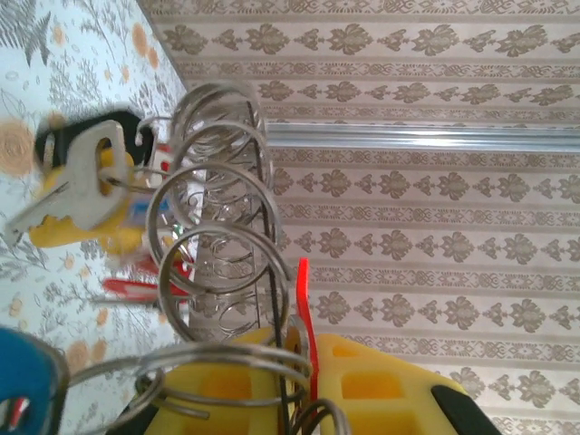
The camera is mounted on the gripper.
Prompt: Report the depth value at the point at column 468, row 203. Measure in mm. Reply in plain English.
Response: The scene depth at the point at column 468, row 203 is 801 millimeters.

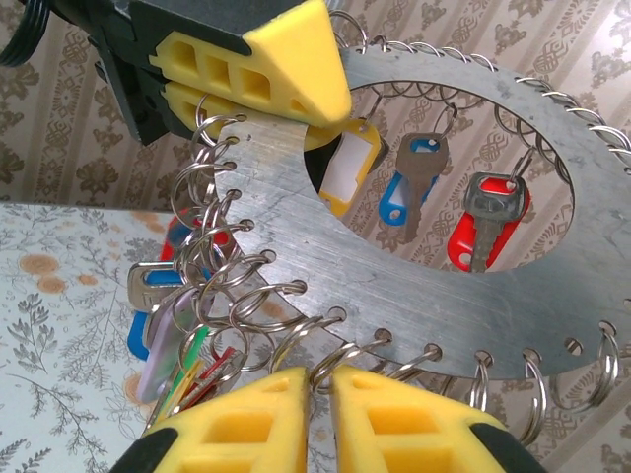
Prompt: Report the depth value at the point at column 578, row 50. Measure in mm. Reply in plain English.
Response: The scene depth at the point at column 578, row 50 is 501 millimeters.

